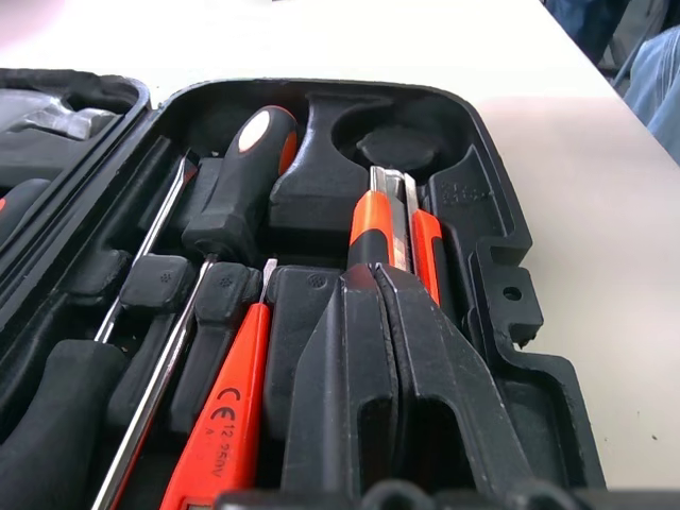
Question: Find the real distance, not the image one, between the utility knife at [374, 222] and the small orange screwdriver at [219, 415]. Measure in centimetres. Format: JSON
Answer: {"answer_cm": 6.5}

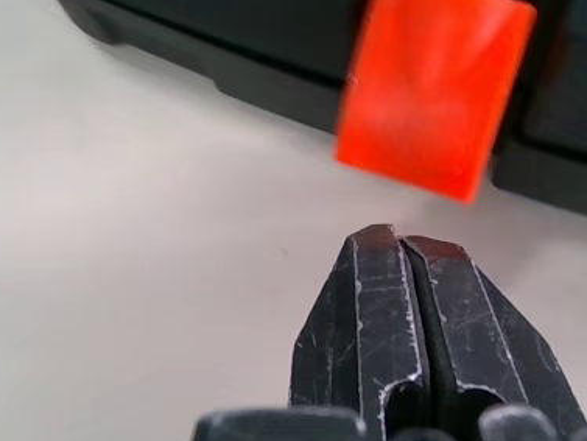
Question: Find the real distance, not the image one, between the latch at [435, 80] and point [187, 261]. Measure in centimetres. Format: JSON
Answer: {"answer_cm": 7.5}

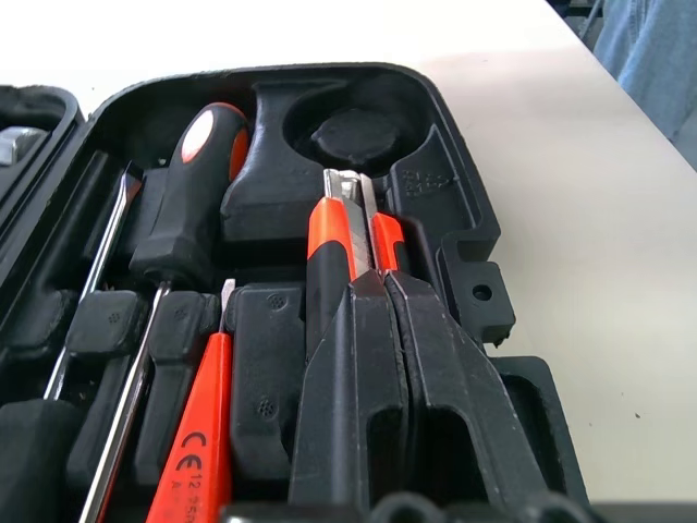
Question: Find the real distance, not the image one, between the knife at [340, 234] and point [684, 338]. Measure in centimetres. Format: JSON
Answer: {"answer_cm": 10.8}

